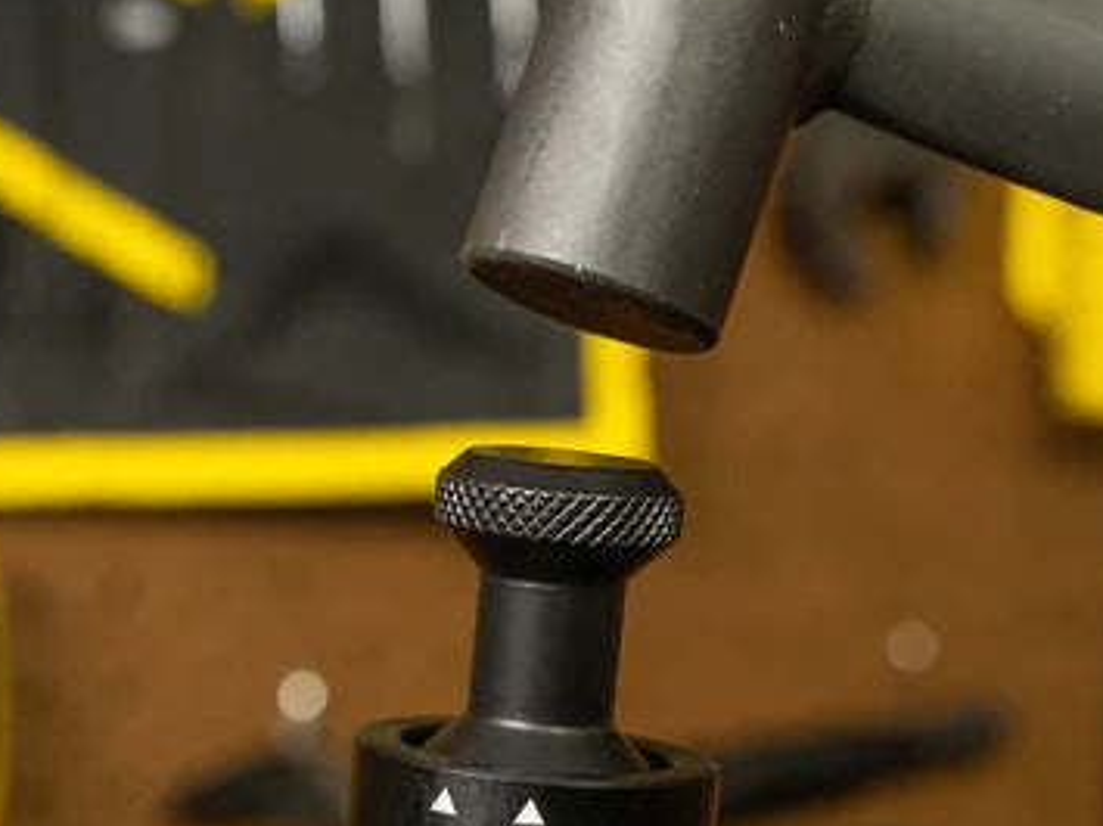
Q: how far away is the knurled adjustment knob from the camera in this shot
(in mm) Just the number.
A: 491
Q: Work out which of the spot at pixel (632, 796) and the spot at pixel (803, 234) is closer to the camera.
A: spot at pixel (632, 796)
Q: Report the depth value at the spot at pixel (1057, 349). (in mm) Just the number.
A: 1180
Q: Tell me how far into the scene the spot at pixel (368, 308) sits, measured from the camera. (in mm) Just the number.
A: 1056
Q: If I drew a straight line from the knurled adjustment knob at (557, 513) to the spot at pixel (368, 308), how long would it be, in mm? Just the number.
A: 580
